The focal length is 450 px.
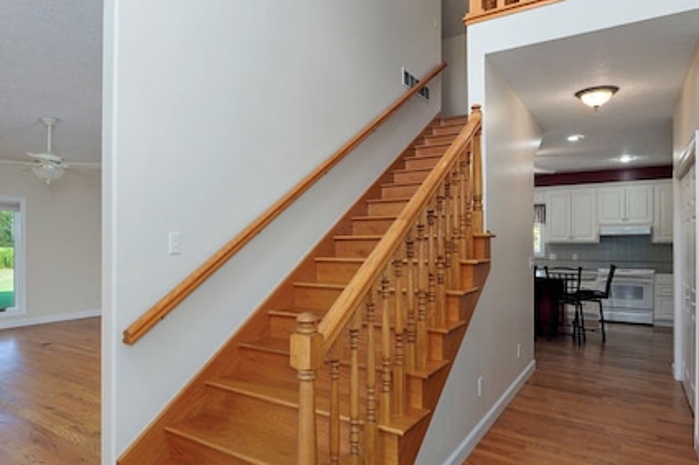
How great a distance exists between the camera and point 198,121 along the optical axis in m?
2.48

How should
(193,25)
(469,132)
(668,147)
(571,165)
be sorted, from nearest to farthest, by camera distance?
(193,25) → (469,132) → (668,147) → (571,165)

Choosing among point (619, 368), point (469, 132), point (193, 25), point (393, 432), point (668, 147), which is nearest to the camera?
point (393, 432)

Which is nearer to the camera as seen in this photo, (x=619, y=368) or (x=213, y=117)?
(x=213, y=117)

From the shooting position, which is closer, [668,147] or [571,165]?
[668,147]

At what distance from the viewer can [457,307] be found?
2.61 metres

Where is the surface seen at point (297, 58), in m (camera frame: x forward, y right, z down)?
(3.32, -0.39, -1.24)

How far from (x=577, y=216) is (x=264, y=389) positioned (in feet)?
24.8

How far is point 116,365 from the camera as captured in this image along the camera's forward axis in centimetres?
200

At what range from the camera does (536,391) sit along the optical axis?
405cm

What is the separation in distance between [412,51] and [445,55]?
7.04ft

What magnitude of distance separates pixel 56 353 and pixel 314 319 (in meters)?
5.07

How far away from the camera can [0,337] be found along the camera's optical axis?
5.95m

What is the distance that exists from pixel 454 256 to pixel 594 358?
11.7ft

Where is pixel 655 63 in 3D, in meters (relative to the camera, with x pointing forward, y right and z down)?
(3.56, 2.16, -1.20)

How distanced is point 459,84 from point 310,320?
613cm

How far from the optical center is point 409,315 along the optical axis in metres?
2.17

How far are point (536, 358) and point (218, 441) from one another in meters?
4.14

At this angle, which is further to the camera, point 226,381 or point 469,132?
point 469,132

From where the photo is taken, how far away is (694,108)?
10.9 ft

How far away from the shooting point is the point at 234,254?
8.75 ft

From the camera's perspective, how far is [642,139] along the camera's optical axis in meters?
5.96

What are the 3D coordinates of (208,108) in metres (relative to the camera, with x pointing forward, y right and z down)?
(2.55, -0.81, -0.70)
